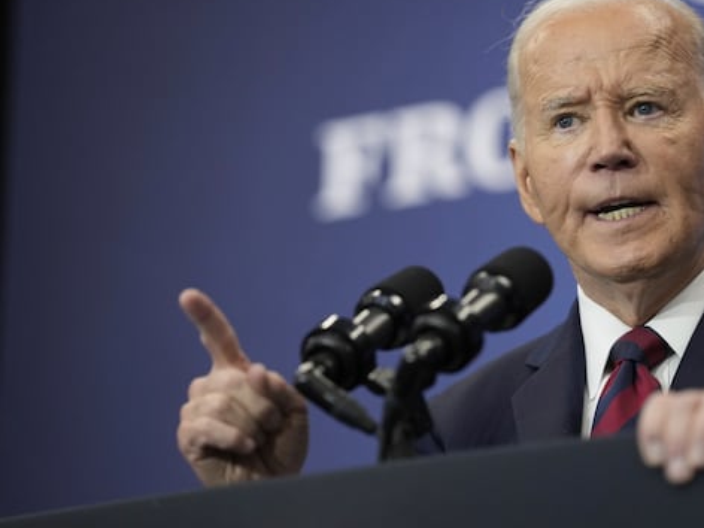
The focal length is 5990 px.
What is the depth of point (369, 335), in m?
4.201
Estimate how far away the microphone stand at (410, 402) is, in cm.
410.9
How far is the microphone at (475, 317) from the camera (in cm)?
414.1
